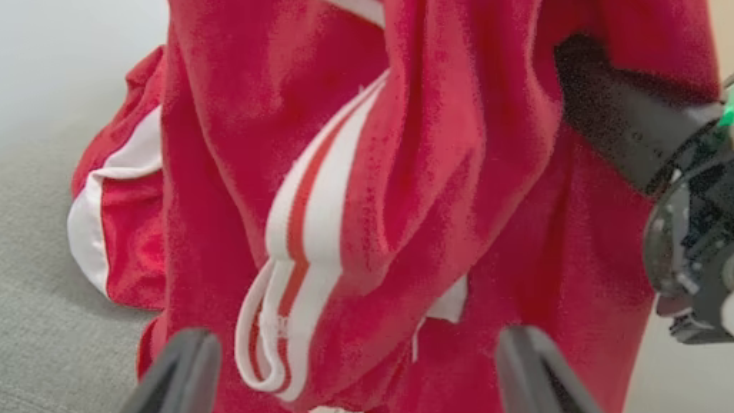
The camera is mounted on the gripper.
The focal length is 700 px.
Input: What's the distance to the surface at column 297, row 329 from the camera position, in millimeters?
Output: 167 millimeters from the camera.
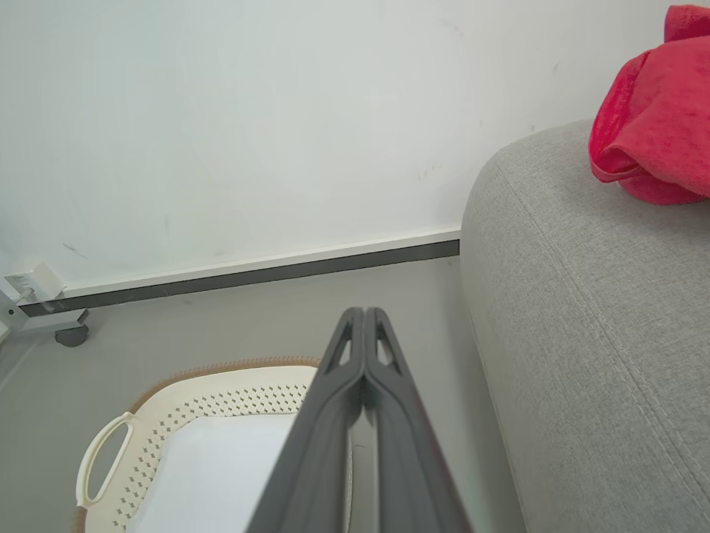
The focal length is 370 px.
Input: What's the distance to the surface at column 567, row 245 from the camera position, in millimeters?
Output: 268 millimeters from the camera.
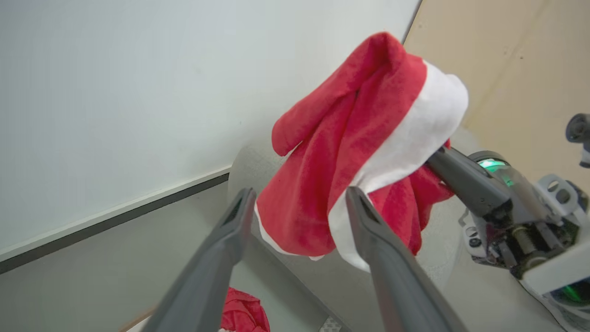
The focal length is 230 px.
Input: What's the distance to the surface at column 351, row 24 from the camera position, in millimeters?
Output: 1008 millimeters from the camera.
